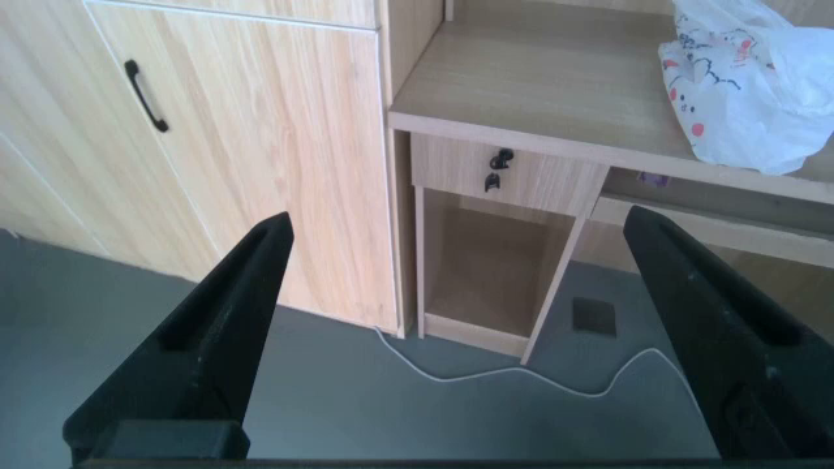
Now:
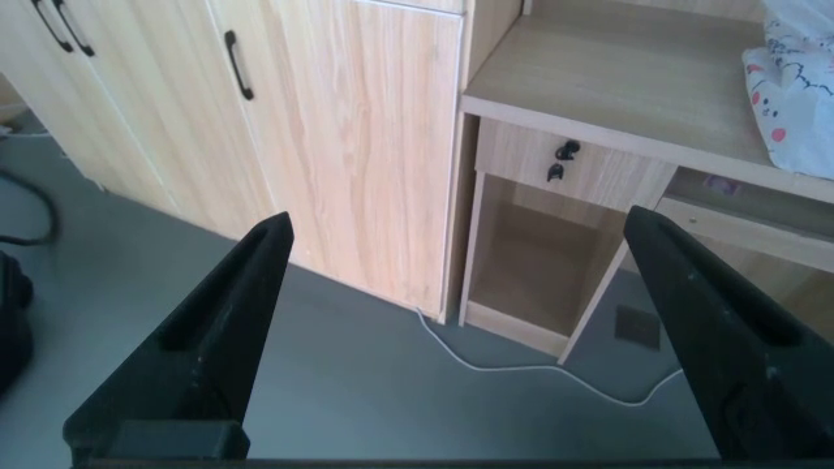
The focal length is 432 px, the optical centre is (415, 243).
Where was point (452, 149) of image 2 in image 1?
[386, 166]
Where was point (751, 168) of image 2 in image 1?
[677, 163]
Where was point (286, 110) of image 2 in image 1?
[206, 139]
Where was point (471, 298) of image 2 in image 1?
[427, 311]
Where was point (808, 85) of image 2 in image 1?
[718, 80]
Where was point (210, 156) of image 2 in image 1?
[132, 193]
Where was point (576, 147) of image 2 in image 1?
[510, 156]
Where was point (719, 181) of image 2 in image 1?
[650, 176]
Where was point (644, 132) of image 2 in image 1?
[573, 135]
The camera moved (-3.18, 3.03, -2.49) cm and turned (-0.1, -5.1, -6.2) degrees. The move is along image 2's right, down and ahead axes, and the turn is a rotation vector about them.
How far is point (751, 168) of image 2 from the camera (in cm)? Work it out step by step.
Match in image 1: (677, 163)
Lens distortion: small
Without the rotation = (677, 163) rotated by (0.1, 5.1, 6.2) degrees = (741, 190)
Parallax in y = 190 − 168 = 22 px
Pixels from centre = 190 − 243 = -53 px
Depth = (focal length × move down − pixels from centre × move ahead) / parallax = (432 × 3.03 − (-53) × (-2.49)) / 22 = (1308.96 − 131.97) / 22 = 1176.99 / 22 = 53.5 cm
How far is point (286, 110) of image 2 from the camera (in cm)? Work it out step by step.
Match in image 1: (206, 139)
Lens distortion: small
Without the rotation = (206, 139) rotated by (0.1, 5.1, 6.2) degrees = (263, 123)
Parallax in x = 263 − 286 = -23 px
Pixels from centre = 263 − 415 = -152 px
Depth = (focal length × move right − pixels from centre × move ahead) / parallax = (432 × (-3.18) − (-152) × (-2.49)) / (-23) = (-1373.76 − 378.48) / (-23) = -1752.24 / (-23) = 76.2 cm
